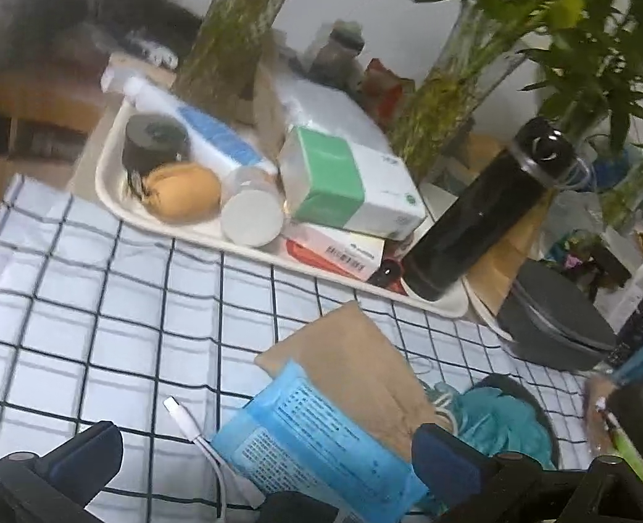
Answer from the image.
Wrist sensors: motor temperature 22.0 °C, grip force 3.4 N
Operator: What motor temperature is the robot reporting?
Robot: It reports 22.0 °C.
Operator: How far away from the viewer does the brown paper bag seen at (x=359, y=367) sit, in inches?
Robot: 13.1
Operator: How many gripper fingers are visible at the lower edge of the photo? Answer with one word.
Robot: Two
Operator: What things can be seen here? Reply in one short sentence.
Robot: There is a light-coloured tray of boxes and containers, a black bottle, a blue packet, a brown paper item, a white cable, a teal crumpled item and some plants.
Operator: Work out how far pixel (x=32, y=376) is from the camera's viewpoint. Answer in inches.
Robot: 9.1
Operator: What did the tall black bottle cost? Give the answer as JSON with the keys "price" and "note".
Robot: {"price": null, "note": "The price can't be told from the photo."}
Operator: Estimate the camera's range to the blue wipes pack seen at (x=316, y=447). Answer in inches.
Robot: 10.7
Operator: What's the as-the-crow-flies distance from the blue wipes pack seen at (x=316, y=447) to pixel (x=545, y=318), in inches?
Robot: 14.4
